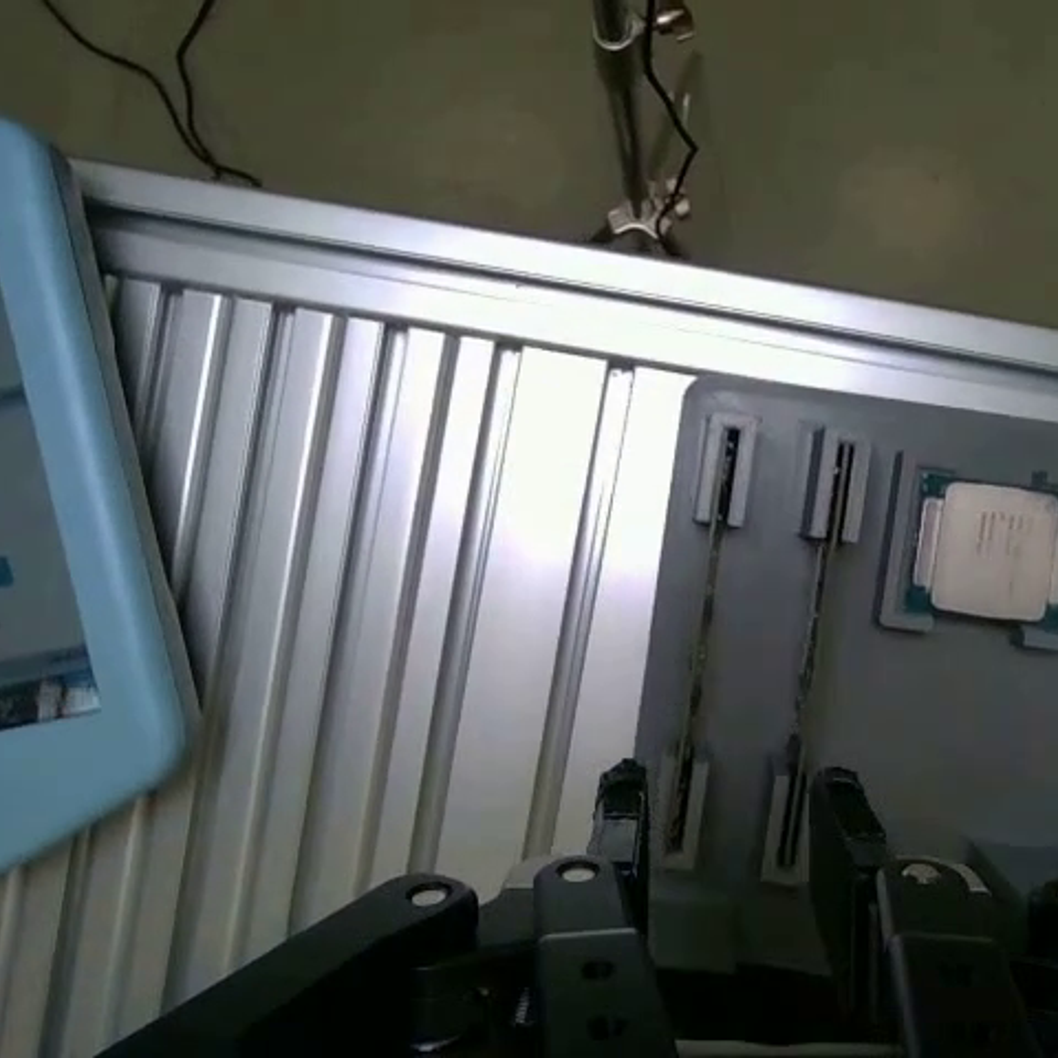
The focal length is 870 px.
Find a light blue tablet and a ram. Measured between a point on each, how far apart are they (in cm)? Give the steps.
Light blue tablet: at (40, 463), depth ≈ 25.9 cm
Ram: at (706, 640), depth ≈ 28.8 cm
Difference in the image plane ≈ 21.0 cm
Depth difference = 28.8 − 25.9 = 2.9 cm
Straight-line distance = √(difference in the image plane² + depth difference²) = √(21.0² + 2.9²) = 21.2 cm
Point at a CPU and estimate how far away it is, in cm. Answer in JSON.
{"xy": [995, 554], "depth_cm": 27.6}
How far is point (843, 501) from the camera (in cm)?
26.9
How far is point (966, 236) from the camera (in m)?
1.132
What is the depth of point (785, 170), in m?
1.131
